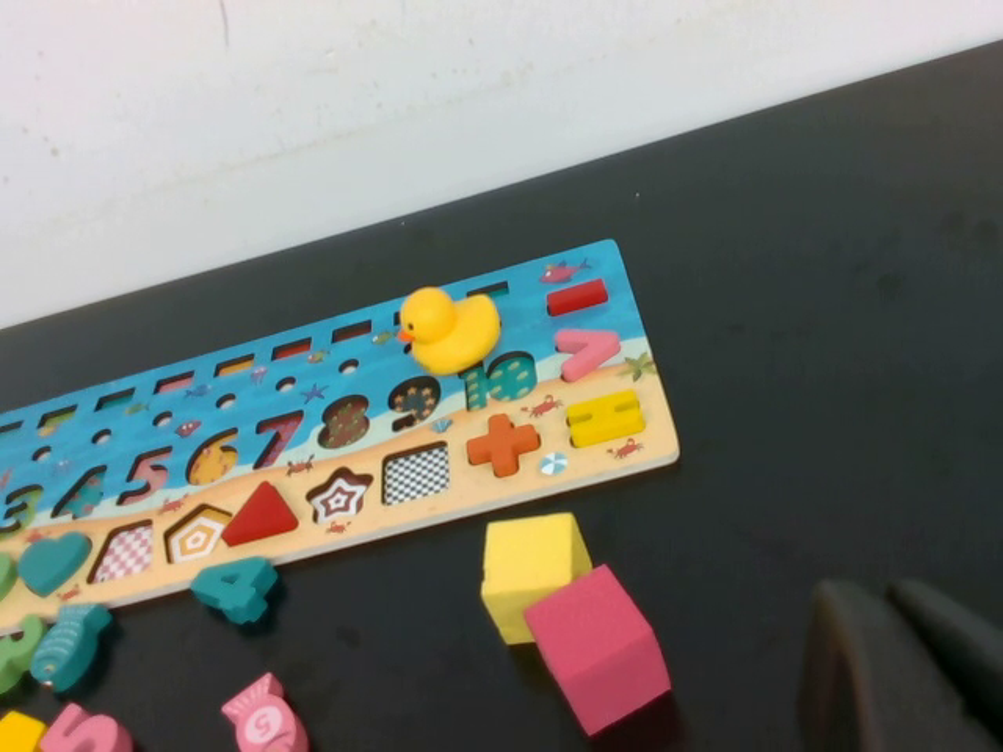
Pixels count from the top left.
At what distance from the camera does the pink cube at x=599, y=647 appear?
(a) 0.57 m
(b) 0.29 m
(b)
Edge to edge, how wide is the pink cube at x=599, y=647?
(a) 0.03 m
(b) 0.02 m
(a)
